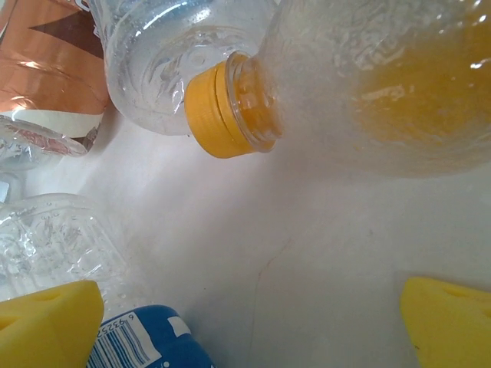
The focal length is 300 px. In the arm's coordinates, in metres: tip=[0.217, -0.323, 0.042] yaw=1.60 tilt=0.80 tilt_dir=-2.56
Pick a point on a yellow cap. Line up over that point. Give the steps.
Yellow cap: at (219, 111)
Where the gripper would land: (279, 287)
Error right in the picture ≈ 0.000 m
Error up in the picture ≈ 0.055 m
Picture right, in the arm's axes = (cos(yaw), sin(yaw)) = (cos(1.60), sin(1.60)) = (-0.029, 1.000)
Picture up, in the arm's axes = (-sin(yaw), cos(yaw)) = (-1.000, -0.029)
Move = error right · picture right + error up · picture up = 0.000 · (-0.029, 1.000) + 0.055 · (-1.000, -0.029) = (-0.055, -0.002) m
Goal = tip + move = (0.217, -0.323) + (-0.055, -0.002) = (0.162, -0.325) m
Distance to move = √((-0.055)² + (-0.002)²) = 0.055 m
Already lined up (within 0.02 m)? 0.055 ≥ 0.02, so no
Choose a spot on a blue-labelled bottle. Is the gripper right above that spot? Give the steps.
Blue-labelled bottle: at (142, 341)
Where the gripper would land: (279, 287)
Error right in the picture ≈ -0.041 m
Error up in the picture ≈ -0.017 m
Picture right, in the arm's axes = (cos(yaw), sin(yaw)) = (cos(1.60), sin(1.60)) = (-0.029, 1.000)
Picture up, in the arm's axes = (-sin(yaw), cos(yaw)) = (-1.000, -0.029)
Move = error right · picture right + error up · picture up = -0.041 · (-0.029, 1.000) + (-0.017) · (-1.000, -0.029) = (0.018, -0.041) m
Goal = tip + move = (0.217, -0.323) + (0.018, -0.041) = (0.235, -0.364) m
Distance to move = √(0.018² + (-0.041)²) = 0.045 m
Lined up (within 0.02 m)? 0.045 ≥ 0.02, so no
